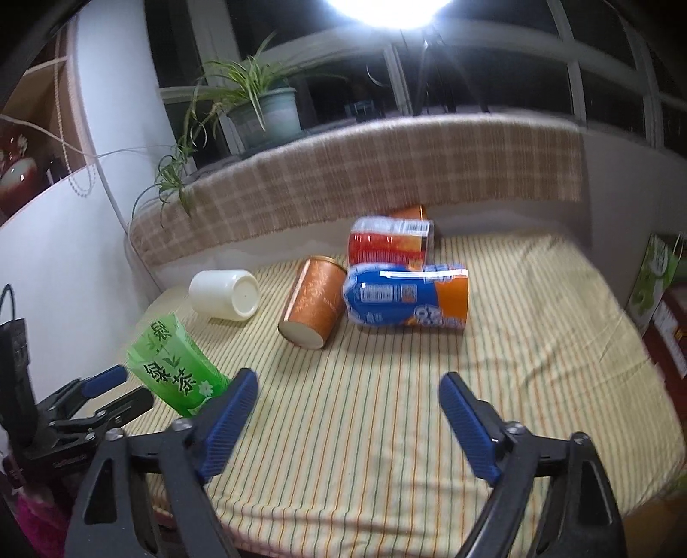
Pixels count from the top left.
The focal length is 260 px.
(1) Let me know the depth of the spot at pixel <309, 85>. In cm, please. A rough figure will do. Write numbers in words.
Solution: Eighty-five centimetres
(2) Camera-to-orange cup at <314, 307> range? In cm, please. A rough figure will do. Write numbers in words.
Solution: Twenty-seven centimetres
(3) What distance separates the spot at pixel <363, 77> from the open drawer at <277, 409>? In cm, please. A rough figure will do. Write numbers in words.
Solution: Not found
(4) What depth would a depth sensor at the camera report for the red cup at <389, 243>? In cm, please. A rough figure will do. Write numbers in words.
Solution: Twenty-nine centimetres
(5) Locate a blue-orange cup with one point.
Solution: <408, 296>
